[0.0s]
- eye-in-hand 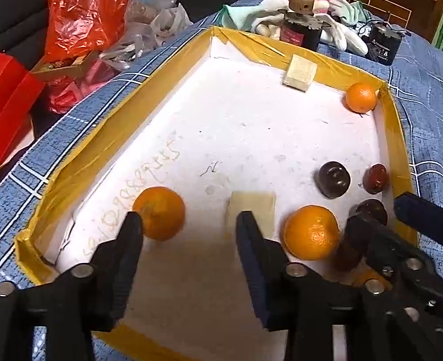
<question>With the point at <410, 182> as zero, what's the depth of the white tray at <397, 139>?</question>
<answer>0.039 m</answer>
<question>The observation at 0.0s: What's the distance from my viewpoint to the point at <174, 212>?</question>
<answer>0.160 m</answer>
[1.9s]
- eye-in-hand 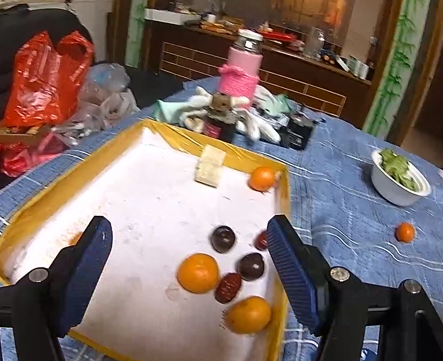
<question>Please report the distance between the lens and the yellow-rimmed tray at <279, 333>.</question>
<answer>0.171 m</answer>
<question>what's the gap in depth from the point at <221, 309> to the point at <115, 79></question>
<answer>0.798 m</answer>
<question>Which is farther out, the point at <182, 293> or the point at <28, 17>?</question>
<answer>The point at <28, 17></answer>
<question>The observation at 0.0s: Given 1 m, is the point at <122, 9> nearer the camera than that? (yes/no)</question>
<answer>Yes</answer>
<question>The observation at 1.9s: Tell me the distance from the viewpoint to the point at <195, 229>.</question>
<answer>0.294 m</answer>
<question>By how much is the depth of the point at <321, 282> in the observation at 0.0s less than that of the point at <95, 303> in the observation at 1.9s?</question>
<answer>0.114 m</answer>
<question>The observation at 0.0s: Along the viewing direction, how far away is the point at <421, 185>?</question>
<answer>0.225 m</answer>
